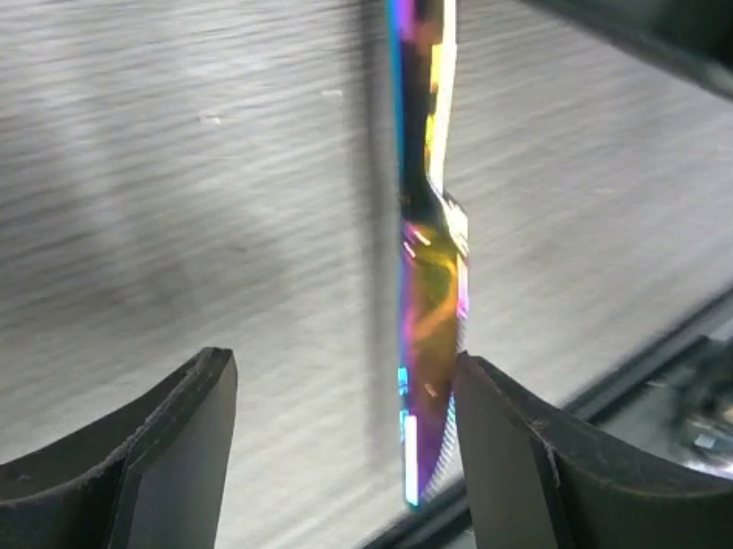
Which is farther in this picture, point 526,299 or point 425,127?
point 526,299

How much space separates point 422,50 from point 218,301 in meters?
0.083

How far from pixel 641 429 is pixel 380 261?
0.870 feet

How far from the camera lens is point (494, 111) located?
0.200 metres

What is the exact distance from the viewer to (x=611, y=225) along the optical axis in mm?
272

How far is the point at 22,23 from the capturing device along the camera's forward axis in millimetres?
114

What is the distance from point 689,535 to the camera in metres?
0.049

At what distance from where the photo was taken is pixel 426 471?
0.206 meters

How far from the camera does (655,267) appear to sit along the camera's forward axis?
12.36 inches

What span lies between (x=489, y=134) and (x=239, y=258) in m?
0.095

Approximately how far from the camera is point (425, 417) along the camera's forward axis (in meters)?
0.194

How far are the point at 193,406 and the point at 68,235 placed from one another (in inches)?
2.10

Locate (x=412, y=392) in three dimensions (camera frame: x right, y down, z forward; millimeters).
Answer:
(15, 37, 191)

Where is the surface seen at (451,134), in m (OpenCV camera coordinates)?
(0.027, -0.044, 0.192)

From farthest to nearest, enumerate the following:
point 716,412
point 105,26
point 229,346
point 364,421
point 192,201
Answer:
point 716,412, point 364,421, point 229,346, point 192,201, point 105,26

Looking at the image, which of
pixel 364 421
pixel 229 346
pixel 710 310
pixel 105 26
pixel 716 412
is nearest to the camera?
pixel 105 26

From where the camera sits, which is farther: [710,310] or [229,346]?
[710,310]

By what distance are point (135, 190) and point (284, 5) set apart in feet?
0.184

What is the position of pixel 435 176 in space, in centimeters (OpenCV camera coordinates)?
(1.9, -2.7, 16.7)

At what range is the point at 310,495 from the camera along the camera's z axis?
209 mm

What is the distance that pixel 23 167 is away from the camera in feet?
0.399

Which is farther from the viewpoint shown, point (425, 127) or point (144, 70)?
point (425, 127)
